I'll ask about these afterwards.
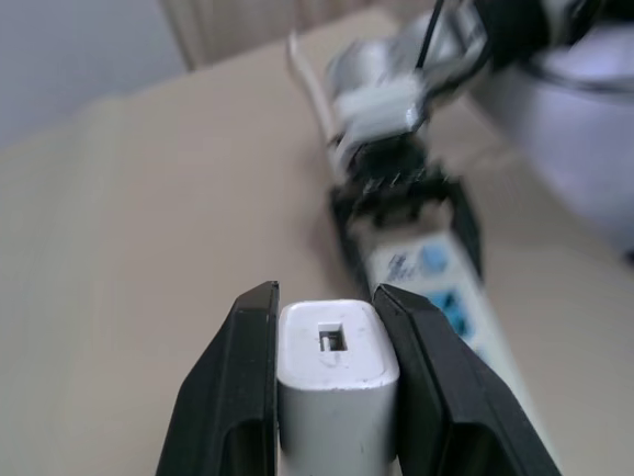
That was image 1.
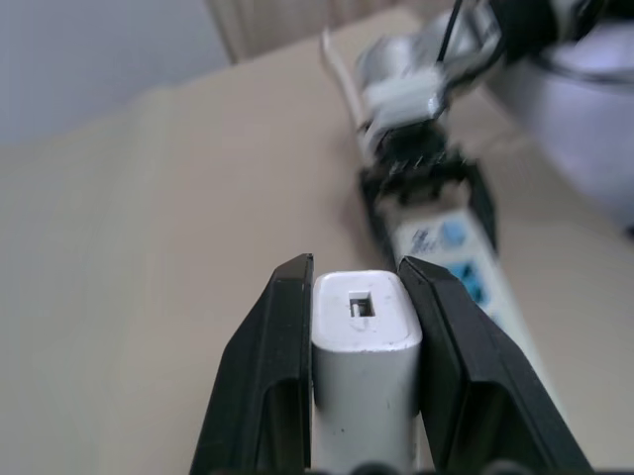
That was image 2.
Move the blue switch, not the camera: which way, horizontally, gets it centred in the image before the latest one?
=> left
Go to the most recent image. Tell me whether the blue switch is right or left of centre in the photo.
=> right
